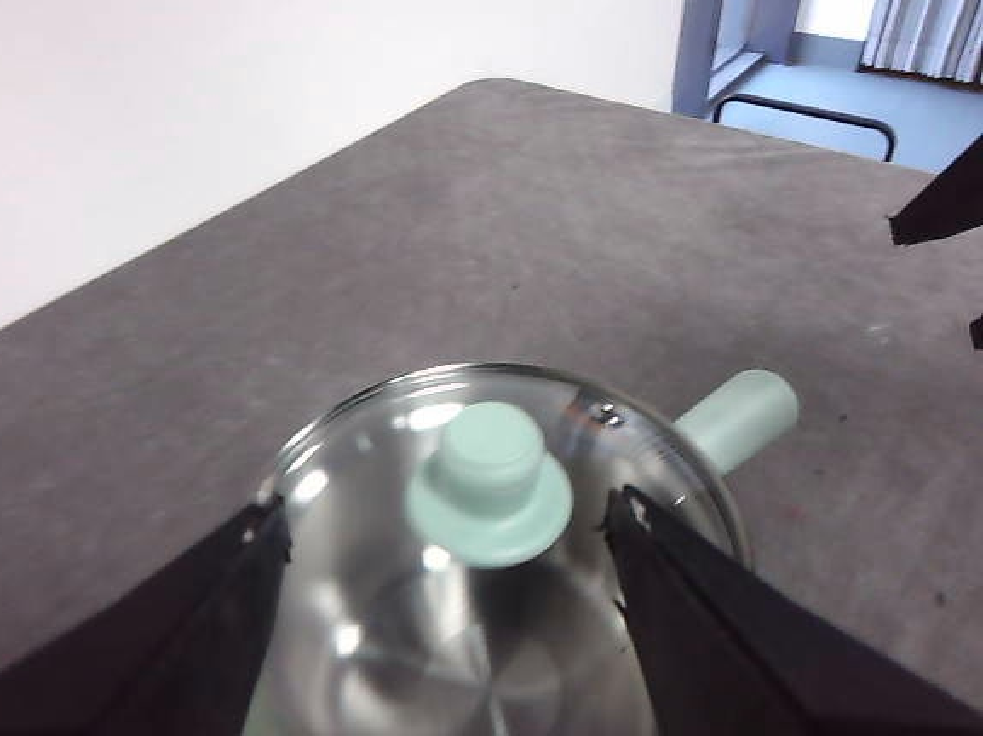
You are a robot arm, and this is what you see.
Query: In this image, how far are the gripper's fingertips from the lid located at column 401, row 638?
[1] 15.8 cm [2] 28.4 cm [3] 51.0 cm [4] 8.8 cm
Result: 1
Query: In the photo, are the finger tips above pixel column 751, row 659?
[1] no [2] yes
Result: 2
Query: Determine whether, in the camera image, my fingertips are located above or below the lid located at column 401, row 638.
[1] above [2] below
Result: 1
